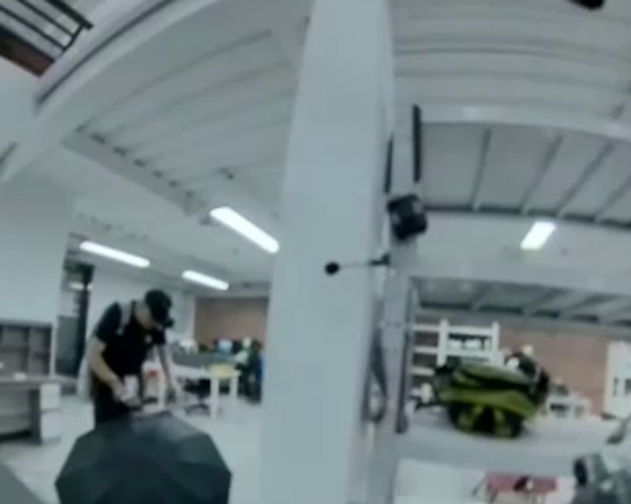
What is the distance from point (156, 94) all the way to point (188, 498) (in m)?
2.60

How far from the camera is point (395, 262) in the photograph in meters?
0.71

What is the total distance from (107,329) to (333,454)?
182.2 centimetres

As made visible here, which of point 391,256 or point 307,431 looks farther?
point 391,256

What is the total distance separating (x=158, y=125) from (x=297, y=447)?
2669 millimetres

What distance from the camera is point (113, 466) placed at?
1136mm

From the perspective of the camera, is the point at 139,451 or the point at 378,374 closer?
the point at 378,374

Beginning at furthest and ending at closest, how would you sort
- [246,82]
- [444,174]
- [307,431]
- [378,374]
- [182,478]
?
1. [246,82]
2. [182,478]
3. [444,174]
4. [378,374]
5. [307,431]

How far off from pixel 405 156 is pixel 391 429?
667 millimetres

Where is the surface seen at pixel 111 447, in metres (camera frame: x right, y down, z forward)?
(-1.119, 0.947, 1.230)

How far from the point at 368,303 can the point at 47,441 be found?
3671 mm

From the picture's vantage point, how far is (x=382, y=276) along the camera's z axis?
2.331 feet

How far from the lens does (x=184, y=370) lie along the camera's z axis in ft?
13.78

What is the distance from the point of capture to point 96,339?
1.67 meters

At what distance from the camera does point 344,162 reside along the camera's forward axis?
72.1 centimetres

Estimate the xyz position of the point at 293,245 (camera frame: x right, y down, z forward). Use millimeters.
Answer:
(-49, -14, 697)

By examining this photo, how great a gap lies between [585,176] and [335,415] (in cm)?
109.6

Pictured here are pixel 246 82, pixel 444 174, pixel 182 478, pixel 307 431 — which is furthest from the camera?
pixel 246 82

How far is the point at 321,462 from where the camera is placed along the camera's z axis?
1.695 feet

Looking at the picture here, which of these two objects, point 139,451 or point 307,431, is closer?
point 307,431

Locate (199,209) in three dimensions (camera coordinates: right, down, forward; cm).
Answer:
(-134.7, -54.2, 364.5)

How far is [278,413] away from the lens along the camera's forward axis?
0.58 meters

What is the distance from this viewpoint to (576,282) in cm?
56.2
